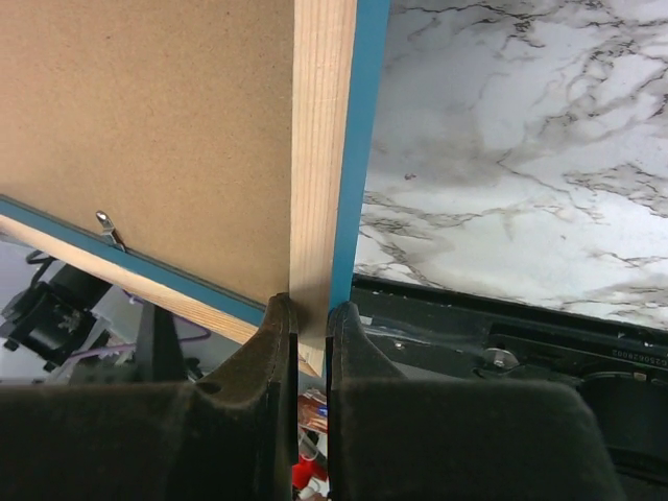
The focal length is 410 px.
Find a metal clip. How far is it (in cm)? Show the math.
Location: (110, 234)
Endpoints: (97, 211), (117, 248)
Size in the image = √((117 − 97)² + (248 − 211)²) = 42 px
True size ≈ 1.8 cm
Distance = focal length × true size ÷ size in the image = 410 × 1.8 ÷ 42 = 17.6 cm
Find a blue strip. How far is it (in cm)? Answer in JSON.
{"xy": [341, 282], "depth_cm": 12.2}
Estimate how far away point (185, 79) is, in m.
0.119
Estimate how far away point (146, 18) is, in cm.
11.4
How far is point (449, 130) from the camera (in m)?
0.205
